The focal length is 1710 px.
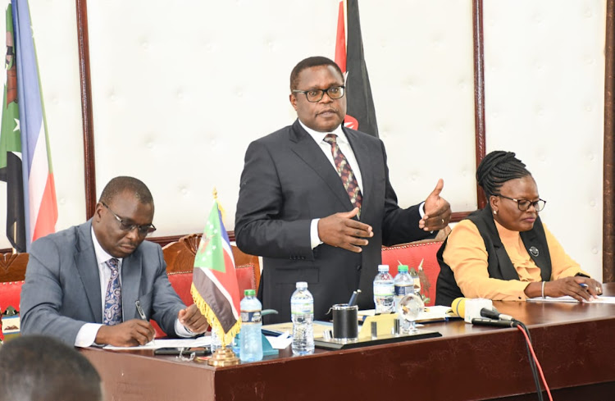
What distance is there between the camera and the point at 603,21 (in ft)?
38.0

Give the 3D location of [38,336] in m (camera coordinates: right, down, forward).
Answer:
(-0.32, 0.16, 2.04)

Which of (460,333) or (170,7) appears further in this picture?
(170,7)

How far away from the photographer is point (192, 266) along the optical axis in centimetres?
840

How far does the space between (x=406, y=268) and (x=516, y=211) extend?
1416mm

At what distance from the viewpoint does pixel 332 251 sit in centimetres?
623

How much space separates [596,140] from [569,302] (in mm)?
5345

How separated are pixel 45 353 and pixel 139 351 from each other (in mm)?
3044

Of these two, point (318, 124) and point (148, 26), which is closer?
point (318, 124)

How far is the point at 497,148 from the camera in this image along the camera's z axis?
1125cm

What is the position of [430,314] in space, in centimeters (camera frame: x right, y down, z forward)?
(42, 39, 585)

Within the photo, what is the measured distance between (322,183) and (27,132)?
2357mm

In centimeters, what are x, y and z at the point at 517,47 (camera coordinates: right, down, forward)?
(139, -101, 1127)

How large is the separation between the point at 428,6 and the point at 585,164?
1664mm

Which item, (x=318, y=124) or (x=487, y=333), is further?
(x=318, y=124)

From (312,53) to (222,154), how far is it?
896mm

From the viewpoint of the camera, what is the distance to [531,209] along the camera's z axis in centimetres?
686

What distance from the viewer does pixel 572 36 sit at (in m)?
11.5

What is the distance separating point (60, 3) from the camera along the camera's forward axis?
351 inches

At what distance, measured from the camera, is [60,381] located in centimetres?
196

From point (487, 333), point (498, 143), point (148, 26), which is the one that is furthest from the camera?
point (498, 143)

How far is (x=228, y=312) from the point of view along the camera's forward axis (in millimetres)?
4734

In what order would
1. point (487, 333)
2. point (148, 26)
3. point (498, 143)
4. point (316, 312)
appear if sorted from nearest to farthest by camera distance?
point (487, 333) → point (316, 312) → point (148, 26) → point (498, 143)
